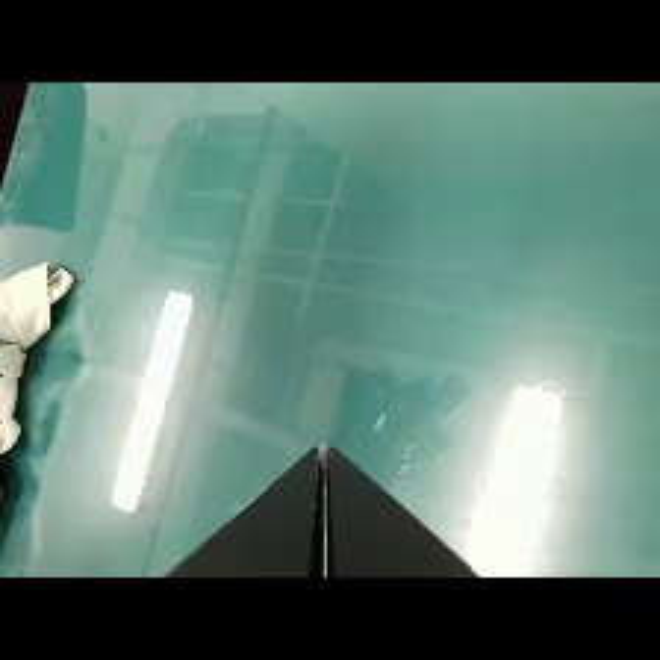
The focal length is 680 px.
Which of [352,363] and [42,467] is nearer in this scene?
[352,363]

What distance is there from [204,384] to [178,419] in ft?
0.141

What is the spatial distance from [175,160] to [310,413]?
31.3 cm

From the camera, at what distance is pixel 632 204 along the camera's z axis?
1.323ft

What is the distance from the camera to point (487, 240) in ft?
1.494

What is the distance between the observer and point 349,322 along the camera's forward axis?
0.513 meters

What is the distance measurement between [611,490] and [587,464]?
1.9cm

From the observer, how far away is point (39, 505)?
2.348ft

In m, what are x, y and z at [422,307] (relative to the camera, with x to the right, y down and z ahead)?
(0.096, -0.041, 0.477)

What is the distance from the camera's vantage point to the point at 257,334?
0.568 meters

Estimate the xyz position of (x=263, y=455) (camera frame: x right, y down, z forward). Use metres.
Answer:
(-0.018, 0.071, 0.542)

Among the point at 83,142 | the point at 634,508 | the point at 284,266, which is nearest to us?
the point at 634,508

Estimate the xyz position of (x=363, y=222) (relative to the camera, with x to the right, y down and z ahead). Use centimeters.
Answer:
(6.0, -11.1, 52.0)

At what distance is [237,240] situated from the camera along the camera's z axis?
1.973 feet

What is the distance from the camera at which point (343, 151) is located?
1.782ft

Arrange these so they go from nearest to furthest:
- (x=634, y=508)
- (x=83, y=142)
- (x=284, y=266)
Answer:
1. (x=634, y=508)
2. (x=284, y=266)
3. (x=83, y=142)

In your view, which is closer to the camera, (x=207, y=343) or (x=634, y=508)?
(x=634, y=508)

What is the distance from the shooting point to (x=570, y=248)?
42.1 cm

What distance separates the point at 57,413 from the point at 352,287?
377 millimetres

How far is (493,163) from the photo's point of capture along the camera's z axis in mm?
462

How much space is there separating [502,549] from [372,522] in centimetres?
32.8

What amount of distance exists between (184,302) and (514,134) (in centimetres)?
31.9

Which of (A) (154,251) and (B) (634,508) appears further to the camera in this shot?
(A) (154,251)
